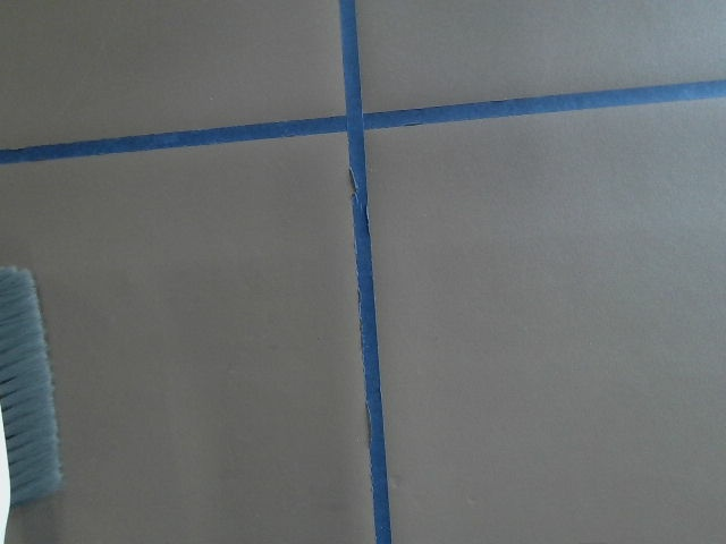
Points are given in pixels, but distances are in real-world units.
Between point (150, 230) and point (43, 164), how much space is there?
0.280 ft

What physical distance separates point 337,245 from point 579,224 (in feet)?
0.489

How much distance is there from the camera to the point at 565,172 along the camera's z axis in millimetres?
320

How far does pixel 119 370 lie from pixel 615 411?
0.318 m

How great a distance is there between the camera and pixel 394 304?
13.03 inches

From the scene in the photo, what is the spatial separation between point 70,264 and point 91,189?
0.169ft

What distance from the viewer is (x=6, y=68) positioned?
347 mm

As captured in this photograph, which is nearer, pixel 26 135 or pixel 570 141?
pixel 570 141

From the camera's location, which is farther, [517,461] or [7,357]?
[7,357]

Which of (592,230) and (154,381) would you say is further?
(154,381)

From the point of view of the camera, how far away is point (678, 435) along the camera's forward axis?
12.56 inches

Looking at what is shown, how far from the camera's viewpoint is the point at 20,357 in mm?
350

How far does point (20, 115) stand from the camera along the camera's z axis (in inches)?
13.68

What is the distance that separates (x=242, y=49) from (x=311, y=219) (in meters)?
0.117

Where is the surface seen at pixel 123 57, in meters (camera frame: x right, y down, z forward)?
(-0.157, -0.139, 0.341)

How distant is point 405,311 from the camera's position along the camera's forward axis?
0.331 metres

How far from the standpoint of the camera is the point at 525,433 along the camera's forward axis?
326 millimetres

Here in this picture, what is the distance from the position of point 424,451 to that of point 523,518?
0.241ft

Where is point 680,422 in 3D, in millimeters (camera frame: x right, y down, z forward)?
(192, 93, 319)

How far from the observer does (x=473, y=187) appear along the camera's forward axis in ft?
1.066

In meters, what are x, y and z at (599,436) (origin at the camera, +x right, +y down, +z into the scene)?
(0.145, 0.103, 0.323)
